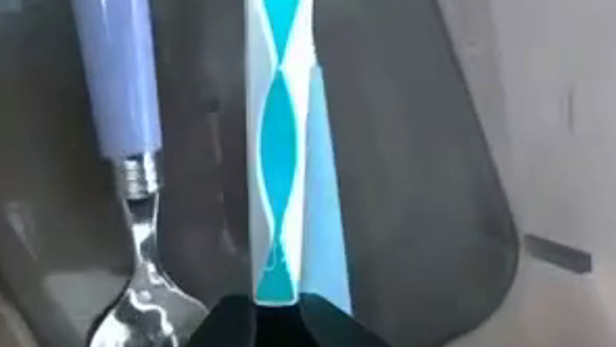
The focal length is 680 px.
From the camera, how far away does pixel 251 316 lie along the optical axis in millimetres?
95

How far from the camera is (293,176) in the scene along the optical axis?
101mm

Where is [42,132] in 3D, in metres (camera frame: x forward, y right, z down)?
(0.148, -0.060, -0.009)

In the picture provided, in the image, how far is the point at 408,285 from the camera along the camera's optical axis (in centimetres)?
18.5

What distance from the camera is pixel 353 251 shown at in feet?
0.582

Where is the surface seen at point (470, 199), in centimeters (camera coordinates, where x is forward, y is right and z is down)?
(18.9, 4.3, 0.7)

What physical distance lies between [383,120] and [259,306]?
0.084 metres

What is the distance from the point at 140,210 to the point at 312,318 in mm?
67

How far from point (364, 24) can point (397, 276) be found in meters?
0.065

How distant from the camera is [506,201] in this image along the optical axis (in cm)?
19.4

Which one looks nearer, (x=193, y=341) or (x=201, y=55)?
(x=193, y=341)

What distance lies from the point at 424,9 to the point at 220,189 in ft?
0.224

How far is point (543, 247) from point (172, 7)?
12.3 centimetres

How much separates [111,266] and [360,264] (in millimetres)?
64

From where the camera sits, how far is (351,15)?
0.169 metres

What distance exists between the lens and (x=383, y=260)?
181 mm

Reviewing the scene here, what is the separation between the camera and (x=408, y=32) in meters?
0.175

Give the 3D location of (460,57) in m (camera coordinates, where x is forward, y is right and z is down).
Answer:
(0.183, 0.038, -0.029)

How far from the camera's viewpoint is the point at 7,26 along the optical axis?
0.143 metres
